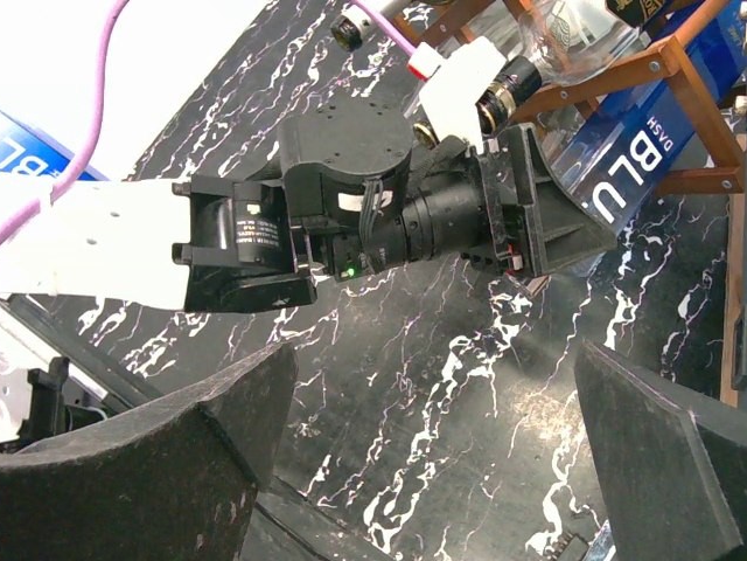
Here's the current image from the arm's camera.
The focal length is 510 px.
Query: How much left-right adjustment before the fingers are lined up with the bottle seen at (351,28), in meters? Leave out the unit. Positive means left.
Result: 0.067
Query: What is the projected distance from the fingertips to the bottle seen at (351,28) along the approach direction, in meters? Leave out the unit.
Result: 0.346
